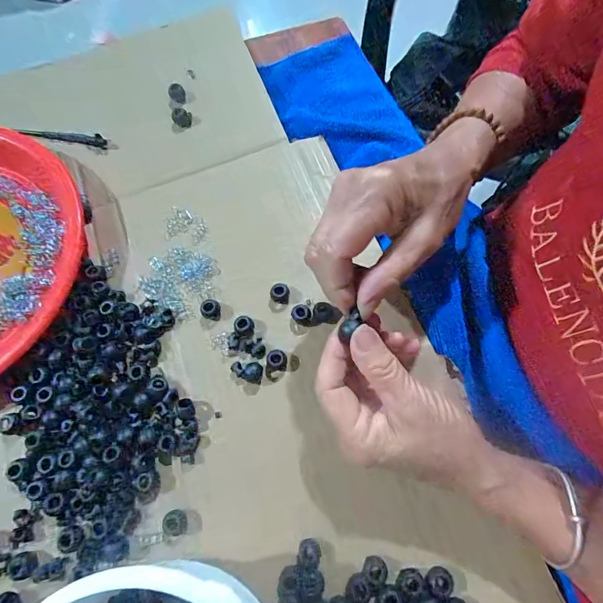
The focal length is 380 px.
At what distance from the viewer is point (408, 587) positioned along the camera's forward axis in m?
0.234

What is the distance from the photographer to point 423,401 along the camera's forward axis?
0.699ft

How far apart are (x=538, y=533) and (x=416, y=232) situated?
0.632 ft

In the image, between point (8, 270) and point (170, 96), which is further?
point (170, 96)

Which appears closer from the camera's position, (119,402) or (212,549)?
(212,549)

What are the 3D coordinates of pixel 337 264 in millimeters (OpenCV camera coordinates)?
(20, -20, 205)

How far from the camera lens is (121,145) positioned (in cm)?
36.8

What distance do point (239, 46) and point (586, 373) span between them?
413 mm

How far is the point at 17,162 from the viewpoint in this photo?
341 mm

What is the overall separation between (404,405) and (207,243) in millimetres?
212

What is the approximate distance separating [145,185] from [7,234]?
123mm

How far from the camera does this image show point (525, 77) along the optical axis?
0.277 metres

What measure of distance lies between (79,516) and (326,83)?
1.491 feet

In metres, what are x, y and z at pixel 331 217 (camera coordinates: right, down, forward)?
(0.017, -0.048, 0.214)

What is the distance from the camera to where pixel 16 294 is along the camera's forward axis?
30.6 cm

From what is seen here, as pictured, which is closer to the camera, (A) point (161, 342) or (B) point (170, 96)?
(A) point (161, 342)

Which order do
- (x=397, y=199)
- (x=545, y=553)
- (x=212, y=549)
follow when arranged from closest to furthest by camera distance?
(x=397, y=199) < (x=545, y=553) < (x=212, y=549)

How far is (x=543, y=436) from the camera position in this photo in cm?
25.8

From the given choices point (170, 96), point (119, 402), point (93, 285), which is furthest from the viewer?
point (170, 96)

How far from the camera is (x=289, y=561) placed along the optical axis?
24.8cm

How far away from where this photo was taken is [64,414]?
276 millimetres

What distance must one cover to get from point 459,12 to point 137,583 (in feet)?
3.036

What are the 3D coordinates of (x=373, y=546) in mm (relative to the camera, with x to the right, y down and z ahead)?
(47, 162, 248)
